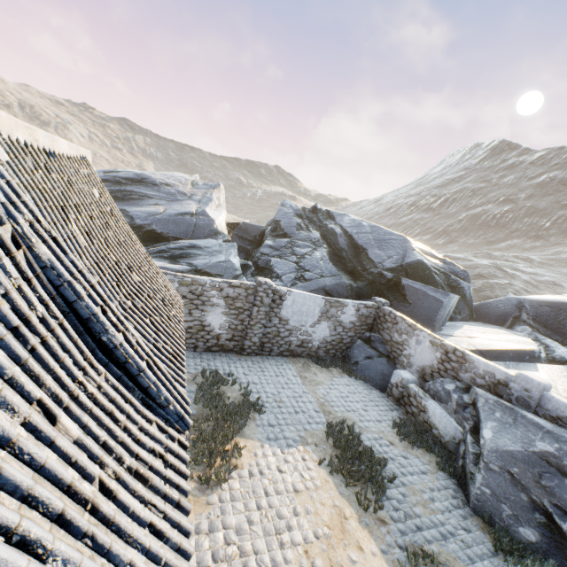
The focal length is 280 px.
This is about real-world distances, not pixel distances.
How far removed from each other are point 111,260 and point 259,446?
5806 mm

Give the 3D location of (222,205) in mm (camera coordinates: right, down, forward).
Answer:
(-4833, -6244, 22578)

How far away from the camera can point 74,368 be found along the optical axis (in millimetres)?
2297

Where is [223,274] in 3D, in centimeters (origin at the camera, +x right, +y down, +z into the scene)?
(-308, -48, 1459)

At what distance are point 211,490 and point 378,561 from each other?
353cm

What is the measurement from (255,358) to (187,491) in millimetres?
9003

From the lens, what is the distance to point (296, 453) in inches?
295

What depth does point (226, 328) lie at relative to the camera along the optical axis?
1120 centimetres

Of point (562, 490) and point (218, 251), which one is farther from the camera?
point (218, 251)

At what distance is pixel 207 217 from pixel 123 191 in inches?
258

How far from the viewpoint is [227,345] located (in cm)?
1145

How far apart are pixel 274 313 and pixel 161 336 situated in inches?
283

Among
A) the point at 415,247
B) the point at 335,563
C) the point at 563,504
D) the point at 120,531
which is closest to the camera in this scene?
the point at 120,531

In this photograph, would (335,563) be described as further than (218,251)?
No

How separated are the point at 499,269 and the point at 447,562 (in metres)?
39.5

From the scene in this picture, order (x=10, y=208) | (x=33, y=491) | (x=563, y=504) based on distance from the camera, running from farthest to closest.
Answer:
(x=563, y=504), (x=10, y=208), (x=33, y=491)

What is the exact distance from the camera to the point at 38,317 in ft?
7.30

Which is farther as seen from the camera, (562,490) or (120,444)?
(562,490)

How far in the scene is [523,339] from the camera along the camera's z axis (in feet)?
43.7

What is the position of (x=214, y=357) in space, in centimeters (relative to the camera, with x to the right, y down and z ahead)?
(-266, 287, 1099)

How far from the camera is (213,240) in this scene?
17.7 metres

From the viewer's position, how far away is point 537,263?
155 feet

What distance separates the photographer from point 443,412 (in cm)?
955
